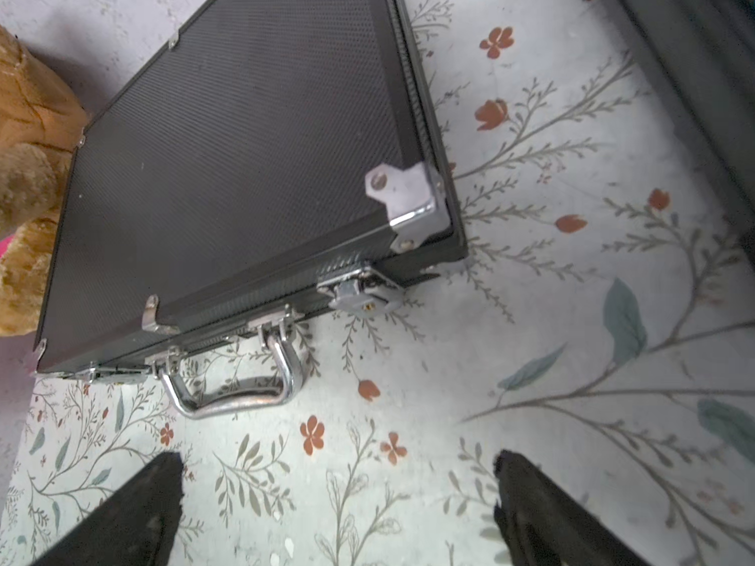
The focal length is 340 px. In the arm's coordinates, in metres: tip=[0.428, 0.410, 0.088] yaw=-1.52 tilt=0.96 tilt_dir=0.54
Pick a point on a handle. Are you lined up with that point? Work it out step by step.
Handle: pixel (249, 398)
Going straight down, the gripper lands at: (426, 454)
Offset right in the picture: about -0.098 m
Offset up in the picture: about 0.023 m
Picture right, in the arm's axes = (cos(yaw), sin(yaw)) = (cos(-1.52), sin(-1.52)) = (0.051, -0.999)
Picture up, in the arm's axes = (-sin(yaw), cos(yaw)) = (0.999, 0.051)
Move = offset right * picture right + offset up * picture up = -0.098 * (0.051, -0.999) + 0.023 * (0.999, 0.051) = (0.018, 0.099) m
New position = tip + move = (0.428, 0.410) + (0.018, 0.099) = (0.446, 0.509) m
Length of the move = sqrt(0.018^2 + 0.099^2) = 0.101 m
Lined up (within 0.02 m)? 0.101 >= 0.02, so no
